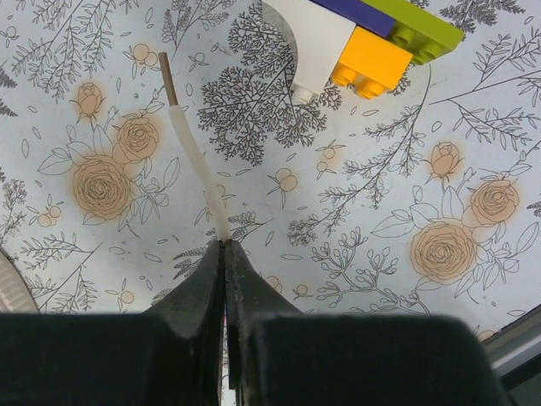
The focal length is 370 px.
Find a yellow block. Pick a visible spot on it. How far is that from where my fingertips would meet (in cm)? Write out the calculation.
Where the fingertips would meet: pixel (226, 250), depth ≈ 14.9 cm
Yellow block: pixel (375, 58), depth ≈ 18.5 cm
Ahead = object depth − fingertip depth = 18.5 − 14.9 = 3.6 cm
Right of the fingertips ≈ 7.4 cm
Down from the fingertips ≈ -9.1 cm
Distance = √(ahead² + right² + down²) = √(3.6² + 7.4² + (-9.1)²) = 12.3 cm
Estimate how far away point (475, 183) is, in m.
0.220
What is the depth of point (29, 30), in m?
0.232
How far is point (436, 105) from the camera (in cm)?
21.5
